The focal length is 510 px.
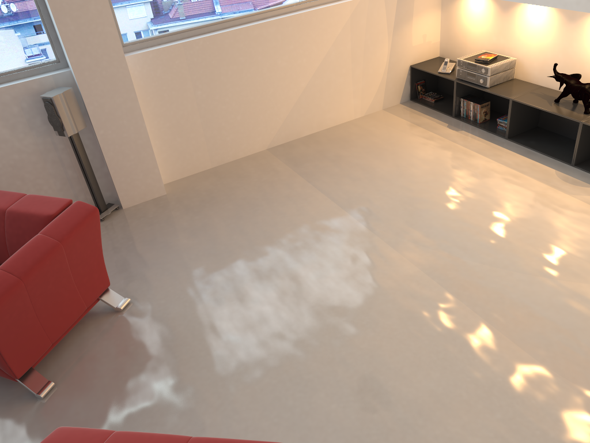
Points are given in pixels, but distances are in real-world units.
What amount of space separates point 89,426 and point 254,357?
927 mm

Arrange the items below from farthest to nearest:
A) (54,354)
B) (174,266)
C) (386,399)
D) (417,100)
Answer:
(417,100)
(174,266)
(54,354)
(386,399)

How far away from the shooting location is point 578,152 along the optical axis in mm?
4134

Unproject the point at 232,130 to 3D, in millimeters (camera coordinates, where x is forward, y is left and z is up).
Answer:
(4902, 600, 876)

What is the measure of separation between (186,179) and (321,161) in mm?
1288

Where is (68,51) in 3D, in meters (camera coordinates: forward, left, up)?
(3.76, 1.67, 1.25)

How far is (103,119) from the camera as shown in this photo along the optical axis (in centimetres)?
409

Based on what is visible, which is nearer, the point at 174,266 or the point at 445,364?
the point at 445,364

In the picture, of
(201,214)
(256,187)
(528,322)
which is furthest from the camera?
(256,187)

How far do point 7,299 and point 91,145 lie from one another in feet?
6.58

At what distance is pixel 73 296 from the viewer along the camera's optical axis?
123 inches

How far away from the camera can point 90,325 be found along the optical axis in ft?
10.9

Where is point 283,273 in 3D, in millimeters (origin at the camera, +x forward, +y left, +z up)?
(3508, 77, -358)

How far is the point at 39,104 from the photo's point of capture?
4004 mm

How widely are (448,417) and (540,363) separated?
0.61m

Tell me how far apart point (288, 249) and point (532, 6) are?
307 centimetres

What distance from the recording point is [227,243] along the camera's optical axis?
3886mm

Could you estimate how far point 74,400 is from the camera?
9.26 ft

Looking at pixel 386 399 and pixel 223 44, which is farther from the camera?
pixel 223 44

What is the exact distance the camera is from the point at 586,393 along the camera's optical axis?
2480mm

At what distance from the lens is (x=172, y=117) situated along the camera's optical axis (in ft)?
15.0

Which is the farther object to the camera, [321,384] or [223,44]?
[223,44]

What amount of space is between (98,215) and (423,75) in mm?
3992
